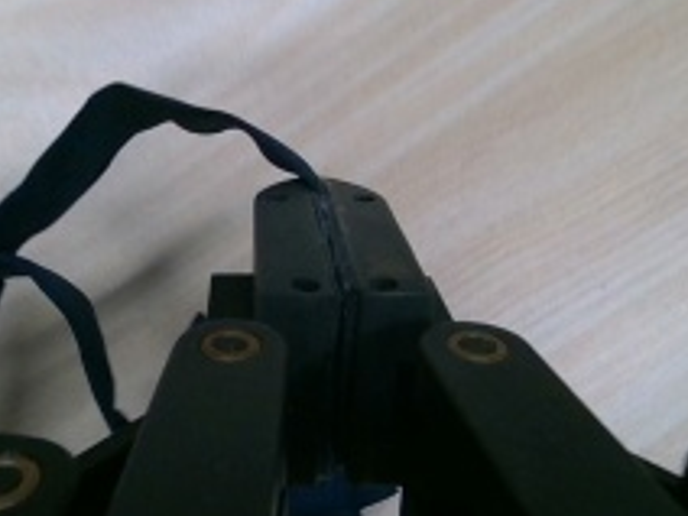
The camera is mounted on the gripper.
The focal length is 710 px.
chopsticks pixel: Not in view.
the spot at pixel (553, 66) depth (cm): 17
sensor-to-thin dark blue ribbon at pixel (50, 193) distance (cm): 14
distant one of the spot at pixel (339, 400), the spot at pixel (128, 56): spot at pixel (128, 56)
